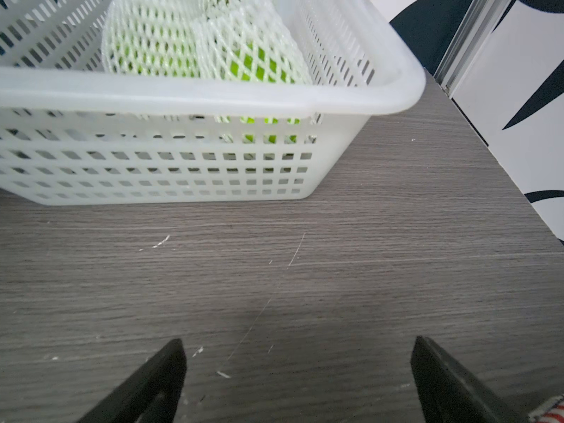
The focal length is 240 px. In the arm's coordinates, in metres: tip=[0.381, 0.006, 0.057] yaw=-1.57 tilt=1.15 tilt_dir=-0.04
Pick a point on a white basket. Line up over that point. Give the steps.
White basket: pixel (198, 97)
Where the gripper would land: (297, 368)
Error right in the image ≈ -0.045 m
Error up in the image ≈ 0.061 m
Image right, in the arm's axes = (cos(yaw), sin(yaw)) = (cos(-1.57), sin(-1.57)) = (0.001, -1.000)
Image up, in the arm's axes = (-sin(yaw), cos(yaw)) = (1.000, 0.001)
Move = error right × image right + error up × image up = -0.045 × (0.001, -1.000) + 0.061 × (1.000, 0.001) = (0.061, 0.045) m
Goal = tip + move = (0.381, 0.006) + (0.061, 0.045) = (0.442, 0.051) m
Length of the move = √(0.061² + 0.045²) = 0.076 m
Lined up before moving (within 0.02 m)? 0.076 ≥ 0.02, so no
